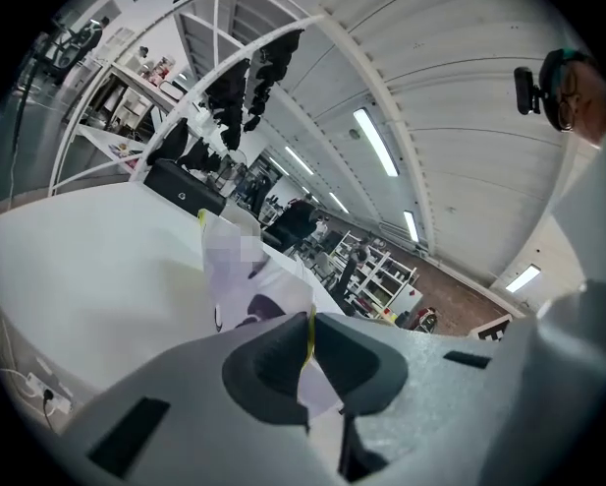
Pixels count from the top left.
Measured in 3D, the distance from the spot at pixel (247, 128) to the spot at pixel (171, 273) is 2.37 m.
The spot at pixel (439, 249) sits 3.10 m from the camera.
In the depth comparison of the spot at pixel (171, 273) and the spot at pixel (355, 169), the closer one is the spot at pixel (171, 273).
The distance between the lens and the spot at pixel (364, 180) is 3.34 m.
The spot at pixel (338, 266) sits 2.77 m from the camera.
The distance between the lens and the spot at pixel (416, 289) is 3.11 m.
